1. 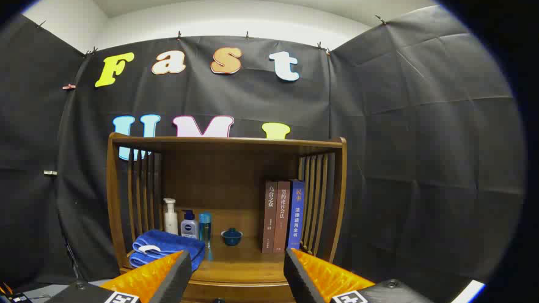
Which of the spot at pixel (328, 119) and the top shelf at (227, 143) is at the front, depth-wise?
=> The top shelf at (227, 143).
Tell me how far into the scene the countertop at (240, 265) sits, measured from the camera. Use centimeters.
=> 47.2 cm.
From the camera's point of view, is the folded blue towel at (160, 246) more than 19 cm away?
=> Yes.
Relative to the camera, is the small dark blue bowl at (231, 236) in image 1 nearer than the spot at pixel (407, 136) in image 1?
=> Yes.
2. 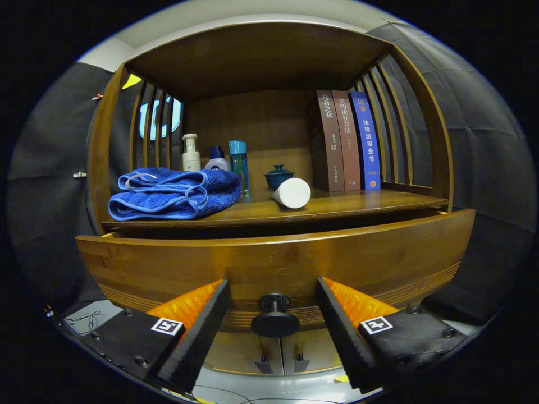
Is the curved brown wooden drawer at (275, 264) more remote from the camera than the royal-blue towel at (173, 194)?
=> No.
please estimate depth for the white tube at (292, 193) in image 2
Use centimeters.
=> 20.8 cm.
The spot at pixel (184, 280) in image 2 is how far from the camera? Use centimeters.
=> 13.7 cm.
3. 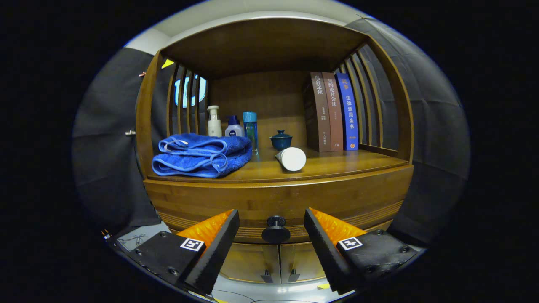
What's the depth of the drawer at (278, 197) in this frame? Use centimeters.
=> 18.0 cm.
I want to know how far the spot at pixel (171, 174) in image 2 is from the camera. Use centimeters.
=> 29.7 cm.
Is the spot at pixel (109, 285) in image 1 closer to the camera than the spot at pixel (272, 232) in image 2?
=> Yes.
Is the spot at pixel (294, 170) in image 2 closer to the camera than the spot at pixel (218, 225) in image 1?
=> Yes.
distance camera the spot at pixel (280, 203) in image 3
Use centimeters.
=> 18.1 cm.
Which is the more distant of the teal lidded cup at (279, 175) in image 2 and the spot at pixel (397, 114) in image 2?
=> The teal lidded cup at (279, 175) in image 2.
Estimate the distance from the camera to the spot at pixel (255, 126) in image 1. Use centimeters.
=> 113.4 cm.
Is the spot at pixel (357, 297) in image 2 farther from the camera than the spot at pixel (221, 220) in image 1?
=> No.
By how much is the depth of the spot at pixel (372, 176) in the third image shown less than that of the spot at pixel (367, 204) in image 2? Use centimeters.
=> 3.7 cm.
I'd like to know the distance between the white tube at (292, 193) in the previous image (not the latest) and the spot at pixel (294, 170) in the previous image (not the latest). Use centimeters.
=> 33.6 cm.
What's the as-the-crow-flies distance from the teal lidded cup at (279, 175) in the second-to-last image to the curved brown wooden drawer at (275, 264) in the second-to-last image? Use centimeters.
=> 30.4 cm.
